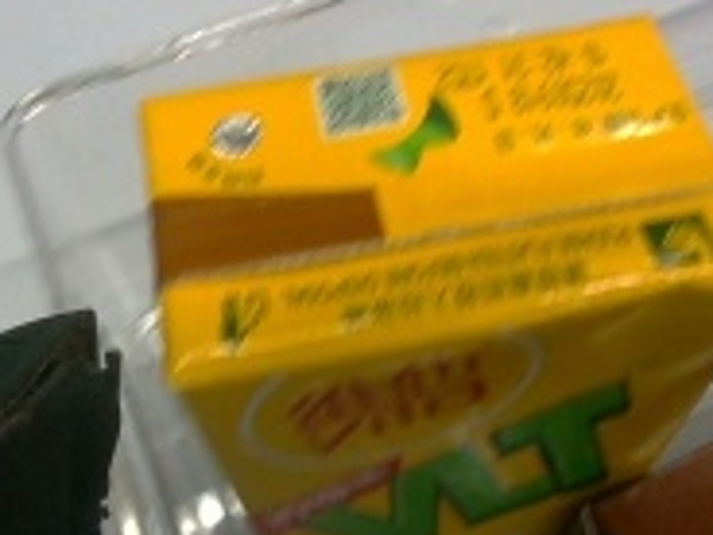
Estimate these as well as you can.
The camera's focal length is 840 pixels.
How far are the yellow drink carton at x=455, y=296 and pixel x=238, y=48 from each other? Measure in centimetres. 21.0 centimeters
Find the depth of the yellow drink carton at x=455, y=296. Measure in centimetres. 8.4 centimeters
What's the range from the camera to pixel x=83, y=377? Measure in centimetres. 8.7 centimeters
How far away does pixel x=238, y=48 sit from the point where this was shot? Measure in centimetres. 27.5 centimeters
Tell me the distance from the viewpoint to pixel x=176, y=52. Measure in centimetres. 27.6 centimeters
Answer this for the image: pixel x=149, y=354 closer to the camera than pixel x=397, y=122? no
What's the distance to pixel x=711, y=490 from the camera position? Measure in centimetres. 12.4 centimeters
